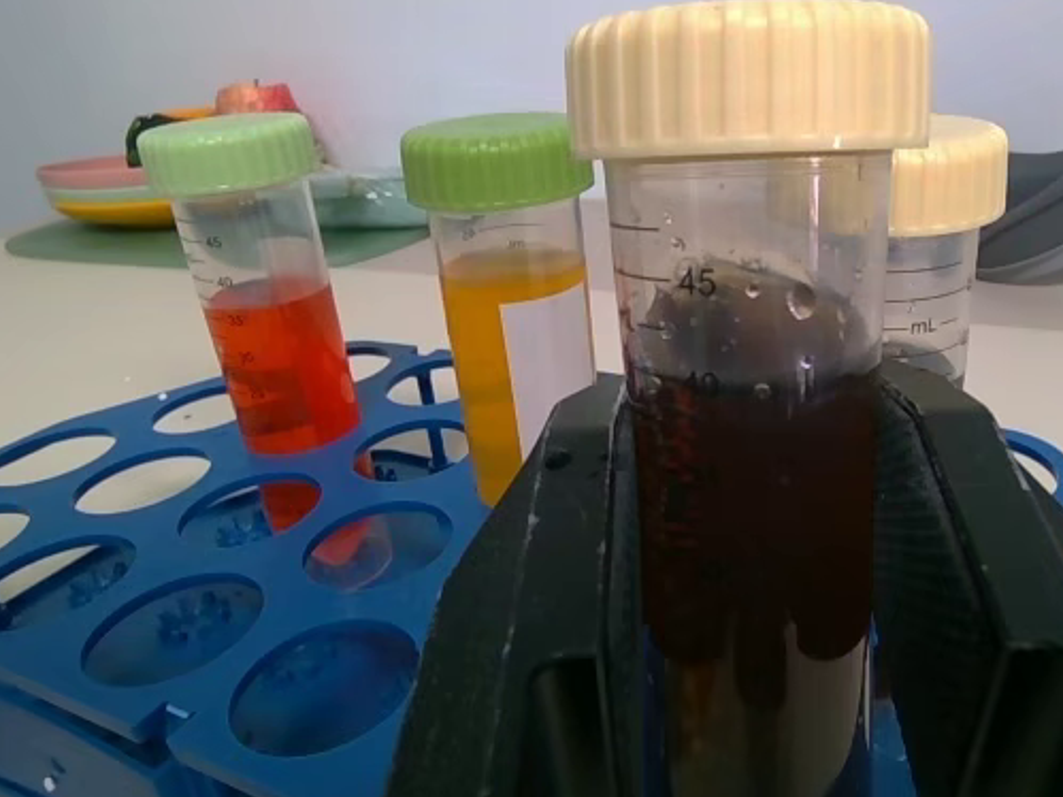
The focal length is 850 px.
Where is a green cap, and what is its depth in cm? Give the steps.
Location: (235, 150)
Endpoints: (142, 164), (314, 143)
Size in pixels = √((314 - 142)² + (164 - 143)²) = 173 px
True size ≈ 3.4 cm
Distance = focal length × true size / size in pixels = 850 × 3.4 / 173 = 16.7 cm
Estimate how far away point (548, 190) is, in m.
0.143
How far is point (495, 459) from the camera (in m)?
0.162
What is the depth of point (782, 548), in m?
0.080
